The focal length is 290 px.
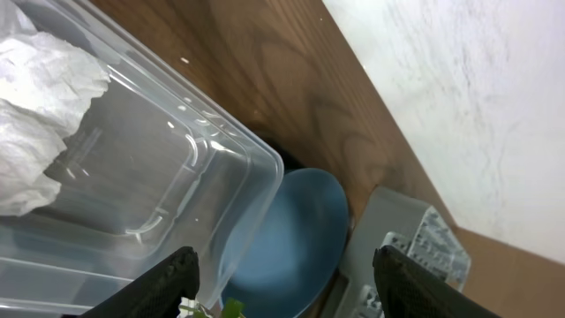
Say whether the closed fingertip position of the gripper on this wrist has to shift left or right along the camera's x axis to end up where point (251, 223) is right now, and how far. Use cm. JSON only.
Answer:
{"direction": "left", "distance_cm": 2.4}

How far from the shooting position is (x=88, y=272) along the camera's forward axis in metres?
0.224

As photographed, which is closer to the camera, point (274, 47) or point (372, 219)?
point (274, 47)

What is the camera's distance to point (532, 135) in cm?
38.7

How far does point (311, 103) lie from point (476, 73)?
0.199m

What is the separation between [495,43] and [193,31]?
299mm

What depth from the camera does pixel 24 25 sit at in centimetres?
15.6

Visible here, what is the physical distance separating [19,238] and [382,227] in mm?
465

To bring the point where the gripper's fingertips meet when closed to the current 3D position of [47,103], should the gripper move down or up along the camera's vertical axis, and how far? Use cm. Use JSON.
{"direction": "up", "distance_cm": 6.8}

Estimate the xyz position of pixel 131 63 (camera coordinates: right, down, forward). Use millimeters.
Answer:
(-110, -70, 205)

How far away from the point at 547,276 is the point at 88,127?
1.137 meters

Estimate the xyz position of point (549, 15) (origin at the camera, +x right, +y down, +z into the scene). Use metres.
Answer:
(0.227, -0.123, 0.244)

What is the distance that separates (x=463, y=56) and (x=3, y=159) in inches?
16.50

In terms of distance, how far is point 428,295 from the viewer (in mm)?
63

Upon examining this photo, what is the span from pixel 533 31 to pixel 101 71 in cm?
36.2

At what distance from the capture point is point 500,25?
271 mm

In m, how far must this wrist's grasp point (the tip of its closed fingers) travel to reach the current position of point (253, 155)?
0.128

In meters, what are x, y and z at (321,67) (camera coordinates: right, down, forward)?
(0.049, -0.120, 0.375)

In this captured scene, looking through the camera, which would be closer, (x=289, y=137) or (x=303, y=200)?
(x=289, y=137)

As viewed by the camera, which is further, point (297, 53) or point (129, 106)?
point (297, 53)

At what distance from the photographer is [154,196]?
260 mm

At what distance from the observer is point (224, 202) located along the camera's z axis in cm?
31.6

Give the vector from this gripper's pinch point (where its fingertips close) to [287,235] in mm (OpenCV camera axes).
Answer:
(5, 70, 298)

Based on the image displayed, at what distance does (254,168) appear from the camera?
0.744 feet

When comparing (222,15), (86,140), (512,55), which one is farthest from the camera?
(512,55)

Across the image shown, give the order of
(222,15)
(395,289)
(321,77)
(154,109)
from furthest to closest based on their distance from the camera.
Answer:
(321,77) → (222,15) → (154,109) → (395,289)

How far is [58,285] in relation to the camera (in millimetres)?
208
